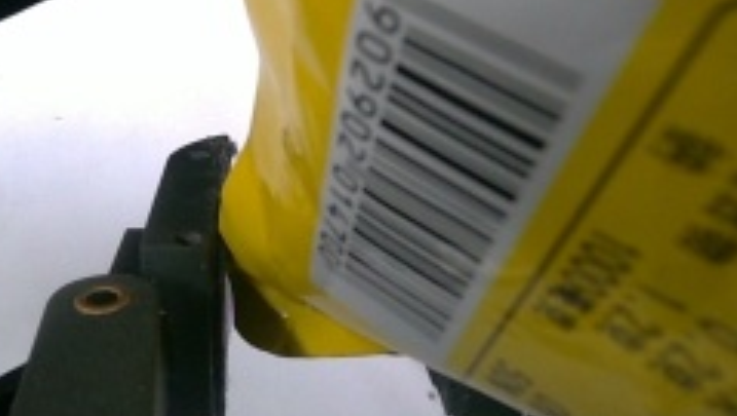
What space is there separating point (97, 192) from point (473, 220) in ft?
0.818

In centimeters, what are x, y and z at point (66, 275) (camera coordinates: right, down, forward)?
(-11.7, 2.7, 24.7)

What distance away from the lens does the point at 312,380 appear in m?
0.217

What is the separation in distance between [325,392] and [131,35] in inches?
8.82

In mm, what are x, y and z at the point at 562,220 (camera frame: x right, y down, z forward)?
(14, 1, 51)

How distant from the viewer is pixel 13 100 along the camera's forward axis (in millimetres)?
314

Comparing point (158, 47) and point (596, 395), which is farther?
point (158, 47)

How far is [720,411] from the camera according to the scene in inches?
2.63

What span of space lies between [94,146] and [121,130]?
0.014m

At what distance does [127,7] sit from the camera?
354 millimetres

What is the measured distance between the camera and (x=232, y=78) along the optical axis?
12.16 inches

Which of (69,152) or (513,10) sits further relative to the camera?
(69,152)

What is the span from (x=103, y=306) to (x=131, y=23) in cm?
31.3

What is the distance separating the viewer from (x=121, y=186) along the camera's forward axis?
27.3 cm

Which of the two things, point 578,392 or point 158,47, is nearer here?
point 578,392

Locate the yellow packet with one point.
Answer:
(689, 23)

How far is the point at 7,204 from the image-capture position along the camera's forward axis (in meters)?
0.272

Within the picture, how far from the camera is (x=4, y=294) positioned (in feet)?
0.801
